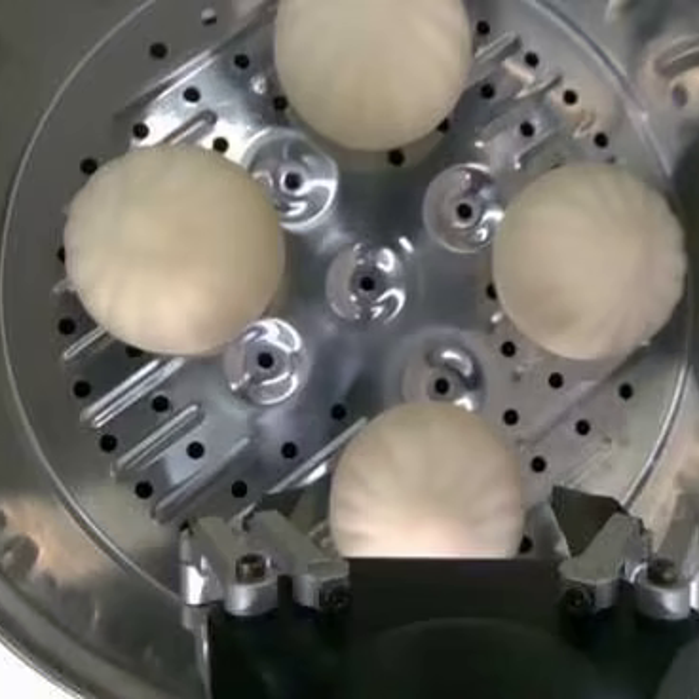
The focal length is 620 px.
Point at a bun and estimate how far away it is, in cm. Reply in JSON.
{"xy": [428, 481], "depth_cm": 21.0}
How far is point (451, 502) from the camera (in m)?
0.207
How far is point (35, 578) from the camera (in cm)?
18.7
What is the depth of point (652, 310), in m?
0.227
